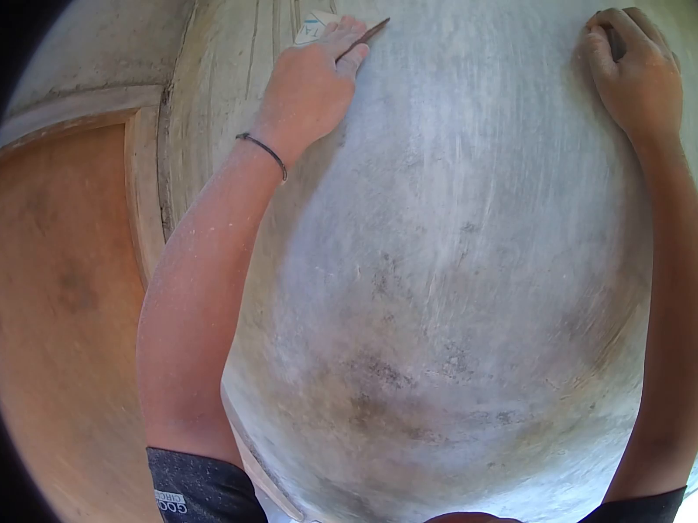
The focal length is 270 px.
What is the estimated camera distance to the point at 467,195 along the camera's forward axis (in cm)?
18.9

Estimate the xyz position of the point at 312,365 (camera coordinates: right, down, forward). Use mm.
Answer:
(-54, 144, 355)

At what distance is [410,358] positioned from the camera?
0.270 meters

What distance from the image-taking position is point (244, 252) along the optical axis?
0.553ft

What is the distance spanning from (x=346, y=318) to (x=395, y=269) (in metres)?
0.087

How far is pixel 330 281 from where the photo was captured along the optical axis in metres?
0.284

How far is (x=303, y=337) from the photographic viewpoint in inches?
13.46

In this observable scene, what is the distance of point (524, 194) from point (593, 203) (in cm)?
6.0

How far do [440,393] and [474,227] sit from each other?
0.194 metres

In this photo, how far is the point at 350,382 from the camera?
33.1 centimetres

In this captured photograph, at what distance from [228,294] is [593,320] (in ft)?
0.962

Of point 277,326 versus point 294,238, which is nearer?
point 294,238

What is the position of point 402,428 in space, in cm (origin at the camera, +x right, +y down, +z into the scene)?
(6.8, 23.4, 31.8)

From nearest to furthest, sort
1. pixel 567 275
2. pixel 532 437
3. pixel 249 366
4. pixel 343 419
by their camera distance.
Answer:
pixel 567 275 < pixel 532 437 < pixel 343 419 < pixel 249 366

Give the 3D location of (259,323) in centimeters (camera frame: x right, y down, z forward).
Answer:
(-13.5, 9.1, 37.9)

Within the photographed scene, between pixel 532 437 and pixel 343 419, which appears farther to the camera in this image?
pixel 343 419

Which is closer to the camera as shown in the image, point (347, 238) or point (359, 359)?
point (347, 238)

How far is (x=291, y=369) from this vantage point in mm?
384

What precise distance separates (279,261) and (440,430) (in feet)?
0.982

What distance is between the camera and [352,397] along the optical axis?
1.117 ft

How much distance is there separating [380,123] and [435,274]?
0.453ft

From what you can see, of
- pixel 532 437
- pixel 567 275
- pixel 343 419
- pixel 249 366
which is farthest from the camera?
pixel 249 366

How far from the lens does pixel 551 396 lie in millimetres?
198
